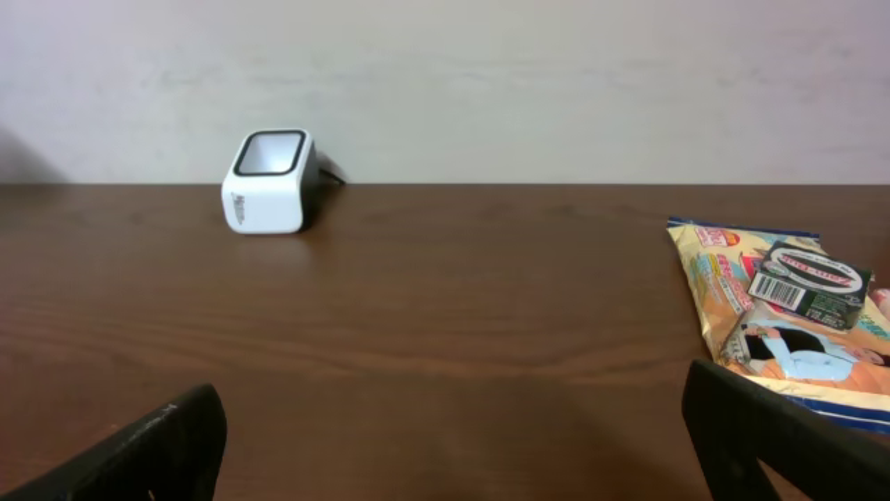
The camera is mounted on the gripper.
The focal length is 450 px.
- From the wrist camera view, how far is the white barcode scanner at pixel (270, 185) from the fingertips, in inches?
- approx. 17.4 inches
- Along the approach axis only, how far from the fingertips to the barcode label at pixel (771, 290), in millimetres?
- approx. 211 millimetres
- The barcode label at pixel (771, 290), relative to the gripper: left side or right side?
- right
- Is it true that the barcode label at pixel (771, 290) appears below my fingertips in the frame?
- no
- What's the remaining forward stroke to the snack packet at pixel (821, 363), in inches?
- approx. 6.0 inches
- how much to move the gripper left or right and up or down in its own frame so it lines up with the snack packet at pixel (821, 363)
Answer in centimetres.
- 23.6 centimetres to the right; 11.0 centimetres down
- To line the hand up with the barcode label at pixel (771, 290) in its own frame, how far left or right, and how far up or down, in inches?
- 9.3 inches to the right; 3.5 inches down
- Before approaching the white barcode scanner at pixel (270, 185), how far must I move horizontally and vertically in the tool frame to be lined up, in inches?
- 7.3 inches to the left; 2.7 inches down
